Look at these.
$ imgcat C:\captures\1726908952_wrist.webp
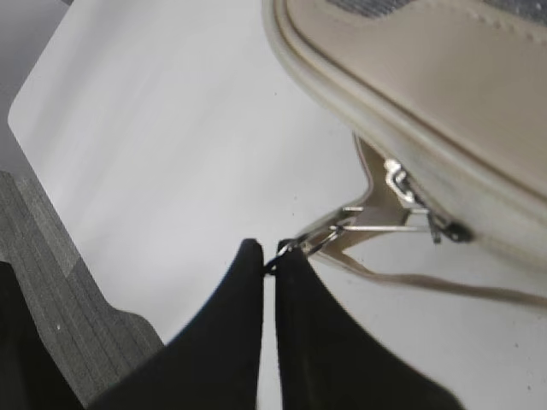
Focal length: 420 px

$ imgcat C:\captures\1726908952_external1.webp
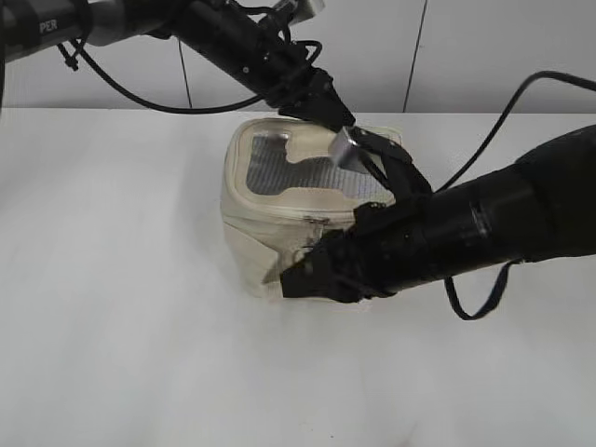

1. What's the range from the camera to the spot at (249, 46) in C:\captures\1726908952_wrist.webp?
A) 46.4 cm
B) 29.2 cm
B) 29.2 cm
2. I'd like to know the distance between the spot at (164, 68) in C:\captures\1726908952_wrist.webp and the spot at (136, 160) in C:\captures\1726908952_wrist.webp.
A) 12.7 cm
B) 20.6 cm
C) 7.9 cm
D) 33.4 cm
C) 7.9 cm
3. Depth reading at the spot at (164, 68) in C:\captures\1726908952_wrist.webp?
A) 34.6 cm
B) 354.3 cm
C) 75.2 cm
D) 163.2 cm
A) 34.6 cm
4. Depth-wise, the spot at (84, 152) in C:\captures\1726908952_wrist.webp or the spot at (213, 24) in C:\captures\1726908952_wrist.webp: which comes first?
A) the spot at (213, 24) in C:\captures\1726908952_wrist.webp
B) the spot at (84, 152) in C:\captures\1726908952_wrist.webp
A) the spot at (213, 24) in C:\captures\1726908952_wrist.webp
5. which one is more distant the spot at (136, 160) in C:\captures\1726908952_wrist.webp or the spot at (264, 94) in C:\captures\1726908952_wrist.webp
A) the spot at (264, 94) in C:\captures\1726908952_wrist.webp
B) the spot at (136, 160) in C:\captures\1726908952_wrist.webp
B) the spot at (136, 160) in C:\captures\1726908952_wrist.webp
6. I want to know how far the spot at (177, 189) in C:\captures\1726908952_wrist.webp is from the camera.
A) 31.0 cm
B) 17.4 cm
A) 31.0 cm
